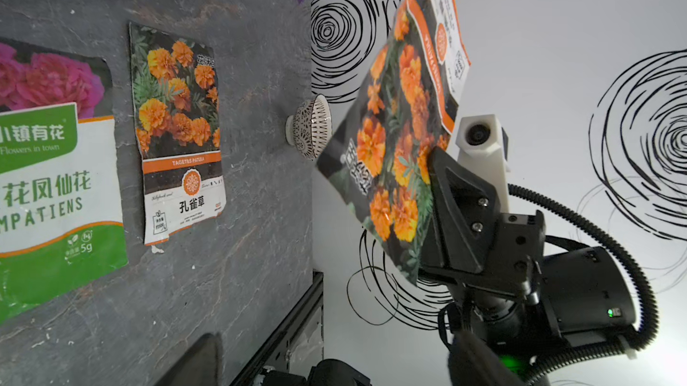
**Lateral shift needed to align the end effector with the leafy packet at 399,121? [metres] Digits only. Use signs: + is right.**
+0.034

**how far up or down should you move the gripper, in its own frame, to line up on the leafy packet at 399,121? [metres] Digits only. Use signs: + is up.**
+0.026

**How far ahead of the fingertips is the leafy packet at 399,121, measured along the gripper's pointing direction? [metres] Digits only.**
0.095

